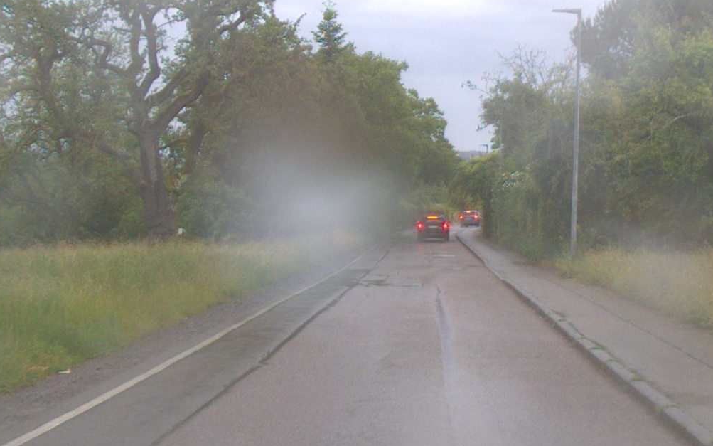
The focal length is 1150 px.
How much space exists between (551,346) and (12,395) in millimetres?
6469

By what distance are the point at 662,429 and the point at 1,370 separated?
6.48m

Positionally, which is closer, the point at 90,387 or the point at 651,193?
the point at 90,387

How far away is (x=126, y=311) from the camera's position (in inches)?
656

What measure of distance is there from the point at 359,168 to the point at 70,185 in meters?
15.6

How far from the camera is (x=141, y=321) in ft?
53.6

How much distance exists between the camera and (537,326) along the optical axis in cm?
1679

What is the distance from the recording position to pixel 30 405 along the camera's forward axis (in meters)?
10.5

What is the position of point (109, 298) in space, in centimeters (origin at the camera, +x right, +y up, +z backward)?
(-345, -101, -1653)

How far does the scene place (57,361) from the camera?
12.8 metres

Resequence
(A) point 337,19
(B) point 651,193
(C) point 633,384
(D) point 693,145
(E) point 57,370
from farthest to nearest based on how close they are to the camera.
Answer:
(A) point 337,19, (B) point 651,193, (D) point 693,145, (E) point 57,370, (C) point 633,384

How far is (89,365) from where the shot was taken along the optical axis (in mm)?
13263

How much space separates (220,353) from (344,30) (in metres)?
49.3

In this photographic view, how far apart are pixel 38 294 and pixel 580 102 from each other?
71.4 feet

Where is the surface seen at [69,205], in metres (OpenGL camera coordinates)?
(-13.72, 0.82, -56.55)

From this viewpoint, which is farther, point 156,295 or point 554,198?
point 554,198

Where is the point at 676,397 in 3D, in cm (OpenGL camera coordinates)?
(265, -139, -933)

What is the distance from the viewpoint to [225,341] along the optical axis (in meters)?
15.2

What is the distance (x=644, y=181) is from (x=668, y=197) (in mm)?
752

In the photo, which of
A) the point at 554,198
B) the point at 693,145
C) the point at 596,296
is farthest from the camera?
the point at 554,198

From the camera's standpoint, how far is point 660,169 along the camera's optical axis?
2751cm

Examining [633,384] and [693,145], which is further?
[693,145]

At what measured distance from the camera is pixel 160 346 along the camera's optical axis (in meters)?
15.0
